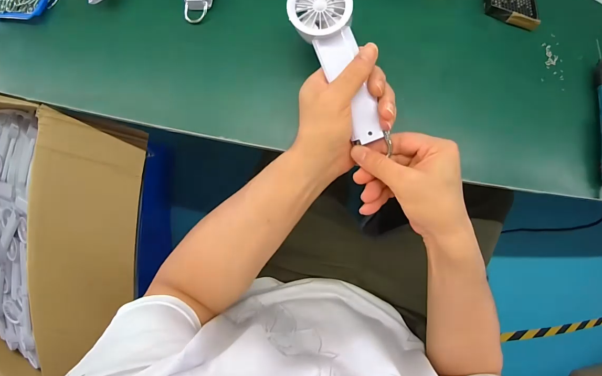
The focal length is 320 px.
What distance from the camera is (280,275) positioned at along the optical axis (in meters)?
0.478

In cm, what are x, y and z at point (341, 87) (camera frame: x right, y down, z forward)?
(3.5, -8.9, 27.5)

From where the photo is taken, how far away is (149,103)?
0.396 m

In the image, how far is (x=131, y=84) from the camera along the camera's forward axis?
404 millimetres

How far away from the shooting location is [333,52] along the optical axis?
29.3 cm

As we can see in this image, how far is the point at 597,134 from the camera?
33.8 cm

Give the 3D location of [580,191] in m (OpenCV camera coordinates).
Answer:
(0.414, 0.026, 0.348)

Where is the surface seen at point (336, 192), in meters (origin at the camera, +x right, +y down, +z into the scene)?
(0.056, 0.007, 0.506)

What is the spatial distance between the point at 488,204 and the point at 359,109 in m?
0.303

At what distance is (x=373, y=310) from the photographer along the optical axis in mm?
414

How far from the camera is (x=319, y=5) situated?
267 mm

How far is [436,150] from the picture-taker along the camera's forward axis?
0.927ft

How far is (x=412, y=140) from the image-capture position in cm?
30.1
